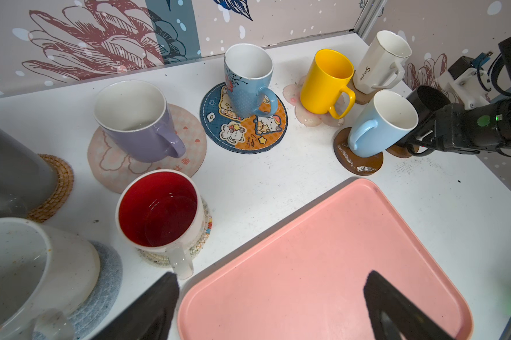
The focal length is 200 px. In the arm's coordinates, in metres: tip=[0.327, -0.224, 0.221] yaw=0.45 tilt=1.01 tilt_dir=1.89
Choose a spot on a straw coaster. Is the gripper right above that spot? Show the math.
Straw coaster: at (42, 212)
Going straight down, the gripper lands at: (239, 285)
Error right in the picture ≈ -0.266 m
Error up in the picture ≈ 0.080 m
Picture right, in the arm's axes = (cos(yaw), sin(yaw)) = (cos(0.45), sin(0.45)) = (0.900, 0.435)
Picture up, in the arm's axes = (-sin(yaw), cos(yaw)) = (-0.435, 0.900)
Move = error right * picture right + error up * picture up = -0.266 * (0.900, 0.435) + 0.080 * (-0.435, 0.900) = (-0.274, -0.044) m
Target = tip + move = (0.327, -0.224) + (-0.274, -0.044) = (0.053, -0.268) m
Distance to move = sqrt((-0.274)^2 + (-0.044)^2) = 0.278 m
Lined up (within 0.02 m)? 0.278 >= 0.02, so no
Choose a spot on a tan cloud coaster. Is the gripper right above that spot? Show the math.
Tan cloud coaster: at (116, 168)
Going straight down, the gripper lands at: (239, 285)
Error right in the picture ≈ -0.203 m
Error up in the picture ≈ 0.149 m
Picture right, in the arm's axes = (cos(yaw), sin(yaw)) = (cos(0.45), sin(0.45)) = (0.900, 0.435)
Picture up, in the arm's axes = (-sin(yaw), cos(yaw)) = (-0.435, 0.900)
Move = error right * picture right + error up * picture up = -0.203 * (0.900, 0.435) + 0.149 * (-0.435, 0.900) = (-0.248, 0.046) m
Target = tip + move = (0.327, -0.224) + (-0.248, 0.046) = (0.079, -0.178) m
Distance to move = sqrt((-0.248)^2 + 0.046^2) = 0.252 m
Lined up (within 0.02 m)? 0.252 >= 0.02, so no
